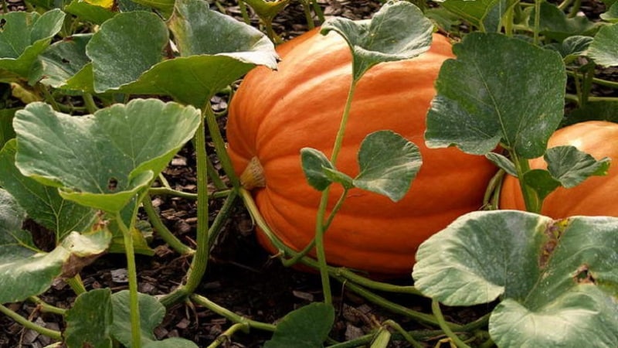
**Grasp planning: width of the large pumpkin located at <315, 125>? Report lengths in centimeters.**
Approx. 41.9 cm.

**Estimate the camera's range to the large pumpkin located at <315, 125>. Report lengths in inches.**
Approx. 98.7 in.

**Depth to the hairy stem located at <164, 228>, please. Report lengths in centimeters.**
Approx. 262.2 cm.

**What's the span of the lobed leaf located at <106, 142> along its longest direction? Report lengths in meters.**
Approx. 0.237 m.

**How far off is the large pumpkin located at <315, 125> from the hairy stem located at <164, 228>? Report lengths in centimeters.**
Approx. 34.0 cm.

